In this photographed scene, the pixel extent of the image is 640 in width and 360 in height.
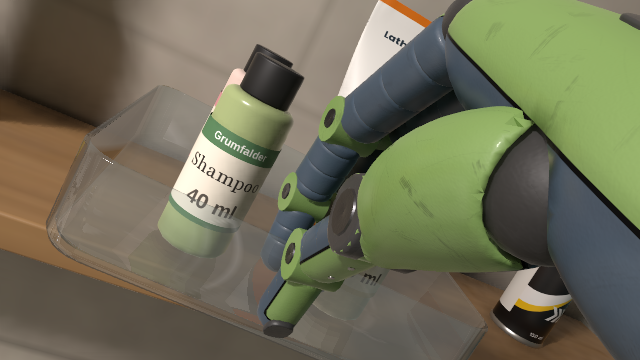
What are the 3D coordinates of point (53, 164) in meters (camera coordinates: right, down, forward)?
(-0.165, -0.010, 0.330)

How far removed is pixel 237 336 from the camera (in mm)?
517

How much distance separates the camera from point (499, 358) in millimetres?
383

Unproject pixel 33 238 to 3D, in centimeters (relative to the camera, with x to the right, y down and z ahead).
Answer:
(-14.2, 2.9, 26.5)

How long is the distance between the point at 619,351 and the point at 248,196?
6.68 inches

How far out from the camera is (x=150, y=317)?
19.45 inches

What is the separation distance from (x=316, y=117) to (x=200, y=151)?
251mm

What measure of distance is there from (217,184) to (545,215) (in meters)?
0.154

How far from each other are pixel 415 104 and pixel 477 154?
6.5 centimetres

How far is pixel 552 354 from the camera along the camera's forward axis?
443 mm

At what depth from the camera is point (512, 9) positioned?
100 millimetres

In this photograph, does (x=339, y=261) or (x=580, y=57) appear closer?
(x=580, y=57)

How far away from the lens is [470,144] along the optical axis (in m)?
0.083

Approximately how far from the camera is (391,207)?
9.9cm

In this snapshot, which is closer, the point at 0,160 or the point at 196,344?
the point at 0,160

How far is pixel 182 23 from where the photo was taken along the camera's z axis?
412mm

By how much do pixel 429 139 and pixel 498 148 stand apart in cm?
1.5

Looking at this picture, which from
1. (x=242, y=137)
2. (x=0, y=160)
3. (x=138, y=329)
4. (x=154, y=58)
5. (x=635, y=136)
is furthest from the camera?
(x=138, y=329)

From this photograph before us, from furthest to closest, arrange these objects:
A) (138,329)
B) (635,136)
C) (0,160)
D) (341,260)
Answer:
(138,329)
(0,160)
(341,260)
(635,136)

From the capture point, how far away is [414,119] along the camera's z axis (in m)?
0.167

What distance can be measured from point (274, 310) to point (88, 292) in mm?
359

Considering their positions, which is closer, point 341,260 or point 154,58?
point 341,260

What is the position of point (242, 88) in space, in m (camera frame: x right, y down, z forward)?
(-0.031, -0.036, 0.212)
